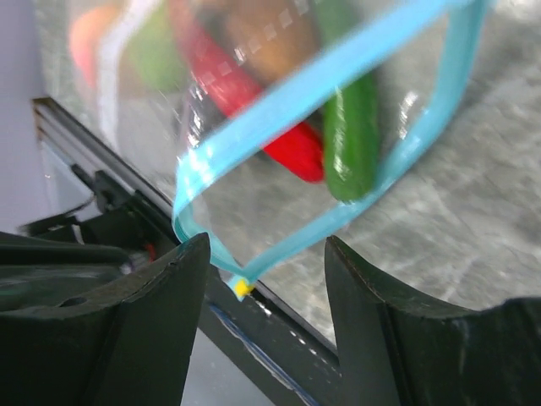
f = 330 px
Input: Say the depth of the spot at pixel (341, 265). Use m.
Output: Looks like 0.109 m.
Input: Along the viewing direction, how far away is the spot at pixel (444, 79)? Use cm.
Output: That's 17.4 cm.
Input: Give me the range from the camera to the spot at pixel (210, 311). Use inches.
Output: It's about 15.6 in away.
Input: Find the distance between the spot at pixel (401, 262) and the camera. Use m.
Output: The depth is 0.226 m.
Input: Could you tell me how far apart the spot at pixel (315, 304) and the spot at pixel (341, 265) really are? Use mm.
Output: It comes to 196 mm.
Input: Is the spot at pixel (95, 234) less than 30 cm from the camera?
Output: no
